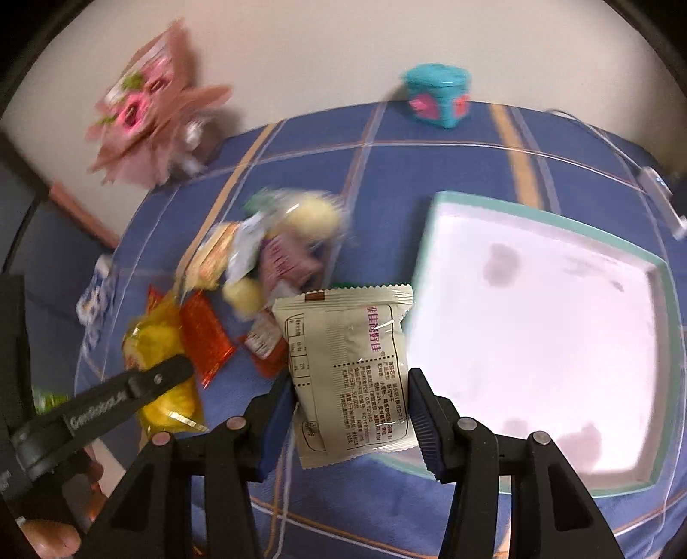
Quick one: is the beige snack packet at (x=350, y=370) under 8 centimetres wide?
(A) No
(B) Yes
B
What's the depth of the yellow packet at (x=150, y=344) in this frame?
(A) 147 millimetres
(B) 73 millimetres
A
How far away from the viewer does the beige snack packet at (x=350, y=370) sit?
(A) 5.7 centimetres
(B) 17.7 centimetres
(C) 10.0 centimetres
C
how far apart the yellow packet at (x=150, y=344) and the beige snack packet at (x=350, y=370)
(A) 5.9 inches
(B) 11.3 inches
A
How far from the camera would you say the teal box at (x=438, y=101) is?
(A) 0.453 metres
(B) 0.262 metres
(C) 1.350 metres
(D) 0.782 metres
B
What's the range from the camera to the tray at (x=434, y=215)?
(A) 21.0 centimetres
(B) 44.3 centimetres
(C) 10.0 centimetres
A
